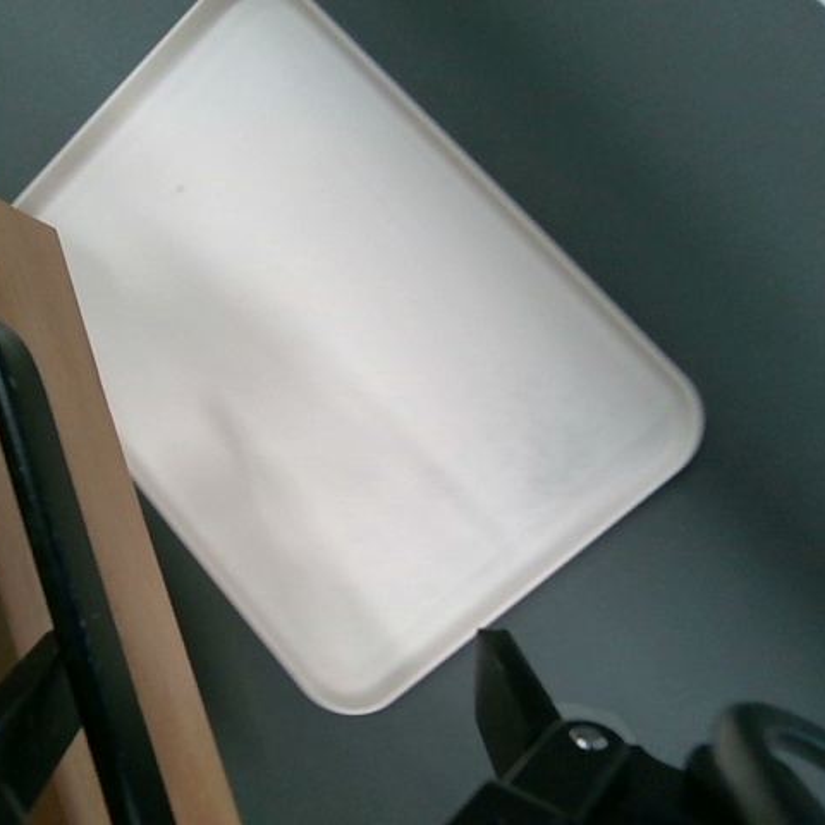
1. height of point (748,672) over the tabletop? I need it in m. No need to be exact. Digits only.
0.00
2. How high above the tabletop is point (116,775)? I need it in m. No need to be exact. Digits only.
0.27
